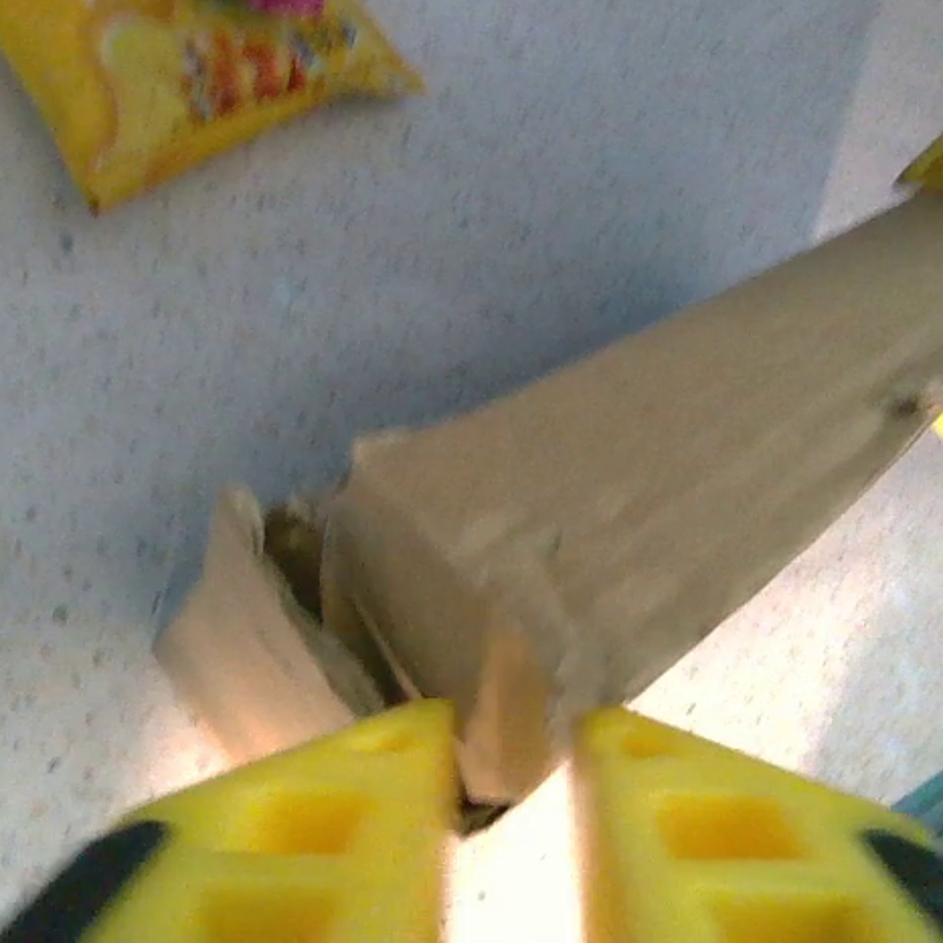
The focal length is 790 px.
Pushing the box near [535, 549] to the yellow chip bag near [152, 71] moves it, in depth from the camera, farther
The vertical direction in the image that takes the gripper toward the box near [535, 549] is up.
To reach the box near [535, 549], the yellow chip bag near [152, 71] would have to move horizontally in the image, toward the right.
The yellow chip bag near [152, 71] is the target; the vertical direction the box near [535, 549] needs to travel in the image is up.
